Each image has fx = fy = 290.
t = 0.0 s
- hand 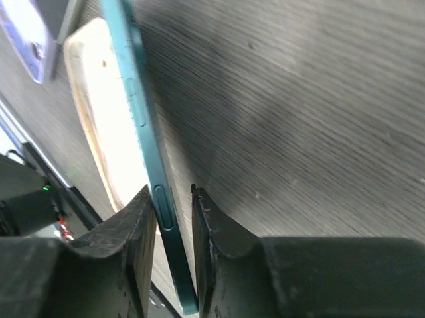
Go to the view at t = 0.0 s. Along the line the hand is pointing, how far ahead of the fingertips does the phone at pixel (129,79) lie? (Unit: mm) 14 mm
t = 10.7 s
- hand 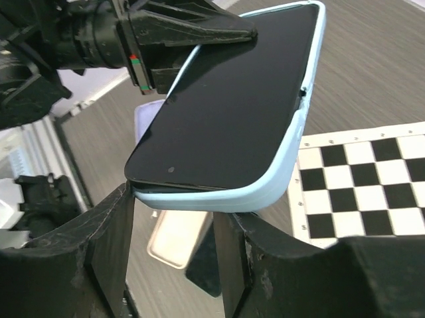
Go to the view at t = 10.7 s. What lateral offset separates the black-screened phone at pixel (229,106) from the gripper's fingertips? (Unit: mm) right: 26 mm
